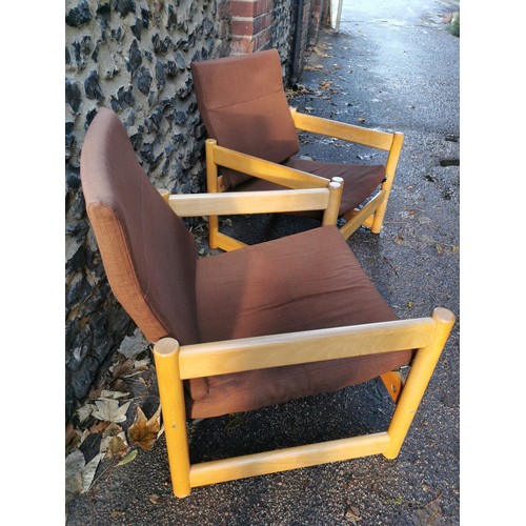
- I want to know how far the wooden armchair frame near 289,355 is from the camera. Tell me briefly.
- 1.41 m from the camera.
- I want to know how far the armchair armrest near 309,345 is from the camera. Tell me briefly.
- 1.42 m from the camera.
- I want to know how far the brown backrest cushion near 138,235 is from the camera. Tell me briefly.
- 1.36 m from the camera.
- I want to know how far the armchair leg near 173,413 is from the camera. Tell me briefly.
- 1.43 m from the camera.
